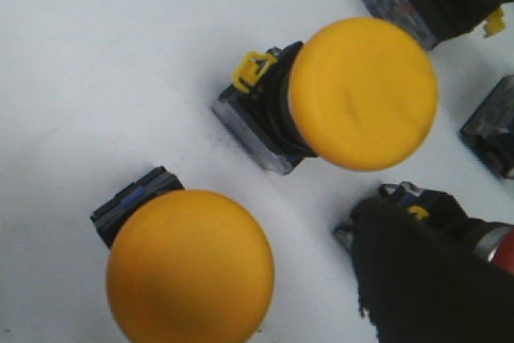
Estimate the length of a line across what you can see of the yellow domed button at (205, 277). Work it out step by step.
Physical span ≈ 3.7 cm
Edges: (108, 277), (272, 277)
Apparent span = 272 - 108 = 164 px
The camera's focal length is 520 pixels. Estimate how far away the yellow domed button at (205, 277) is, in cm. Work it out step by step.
Depth = focal length * physical span / apparent span = 520 * 3.7 / 164 = 11.7 cm
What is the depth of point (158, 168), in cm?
18.5
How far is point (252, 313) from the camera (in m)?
0.116
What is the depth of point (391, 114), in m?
0.127
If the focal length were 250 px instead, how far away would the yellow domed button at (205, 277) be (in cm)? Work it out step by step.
Depth = focal length * physical span / apparent span = 250 * 3.7 / 164 = 5.6 cm
